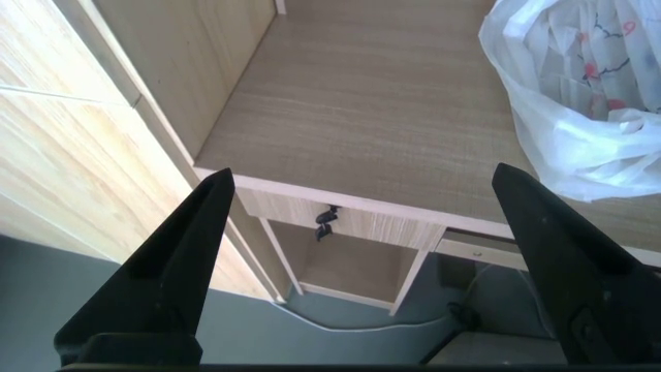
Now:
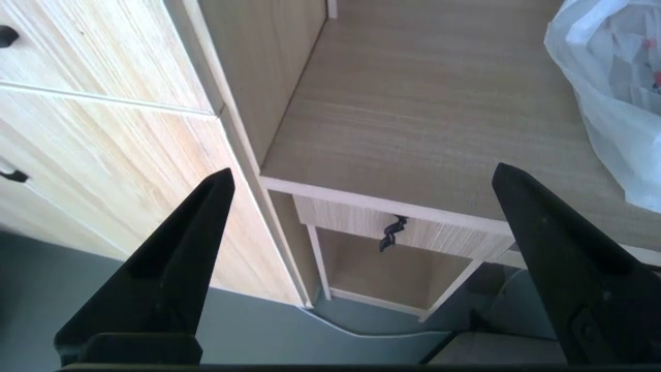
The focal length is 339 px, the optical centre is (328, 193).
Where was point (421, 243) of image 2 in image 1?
[362, 233]
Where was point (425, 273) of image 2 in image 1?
[394, 267]
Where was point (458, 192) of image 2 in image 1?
[382, 181]
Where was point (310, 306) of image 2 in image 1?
[282, 301]
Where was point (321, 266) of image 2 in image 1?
[284, 259]
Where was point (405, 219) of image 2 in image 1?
[336, 208]
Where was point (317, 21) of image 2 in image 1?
[264, 16]
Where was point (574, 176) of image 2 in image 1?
[498, 164]
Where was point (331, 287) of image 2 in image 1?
[300, 282]
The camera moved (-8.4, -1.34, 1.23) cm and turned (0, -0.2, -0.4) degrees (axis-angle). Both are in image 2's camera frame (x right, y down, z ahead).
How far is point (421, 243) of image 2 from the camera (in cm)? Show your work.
Match in image 1: (362, 233)
Lens distortion: small
Corrected for the turn = (362, 233) rotated by (0, 0.2, 0.4) degrees = (363, 233)
Disparity in x = 363 − 421 = -58 px
Pixels from centre = 363 − 328 = 35 px
Depth = (focal length × move right − pixels from centre × move ahead) ÷ disparity = (339 × (-8.4) − 35 × 1.23) ÷ (-58) = (-2847.6 − 43.05) ÷ (-58) = -2890.65 ÷ (-58) = 49.8 cm
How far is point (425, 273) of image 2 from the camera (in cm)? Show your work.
Match in image 1: (394, 267)
Lens distortion: small
Corrected for the turn = (394, 267) rotated by (0, 0.2, 0.4) degrees = (395, 268)
Disparity in x = 395 − 425 = -30 px
Pixels from centre = 395 − 328 = 67 px
Depth = (focal length × move right − pixels from centre × move ahead) ÷ disparity = (339 × (-8.4) − 67 × 1.23) ÷ (-30) = (-2847.6 − 82.41) ÷ (-30) = -2930.01 ÷ (-30) = 97.7 cm
